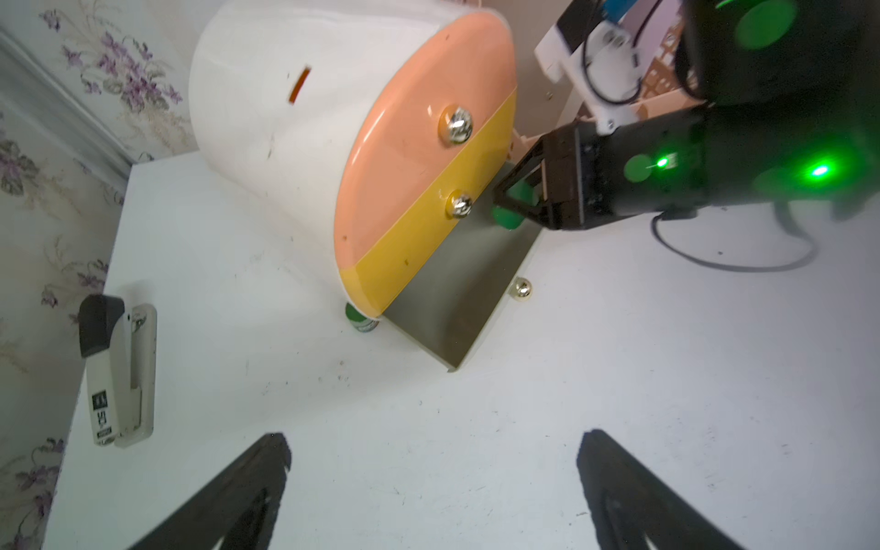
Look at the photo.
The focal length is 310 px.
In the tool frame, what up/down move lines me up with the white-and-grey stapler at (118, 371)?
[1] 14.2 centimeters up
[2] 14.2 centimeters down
2
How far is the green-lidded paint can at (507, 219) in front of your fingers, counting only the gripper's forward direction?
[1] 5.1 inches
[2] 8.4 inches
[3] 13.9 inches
2
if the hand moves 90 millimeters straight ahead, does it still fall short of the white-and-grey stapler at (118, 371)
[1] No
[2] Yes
2
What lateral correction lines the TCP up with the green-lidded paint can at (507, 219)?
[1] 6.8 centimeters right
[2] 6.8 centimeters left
1
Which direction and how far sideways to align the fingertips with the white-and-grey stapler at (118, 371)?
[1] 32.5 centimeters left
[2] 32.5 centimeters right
1
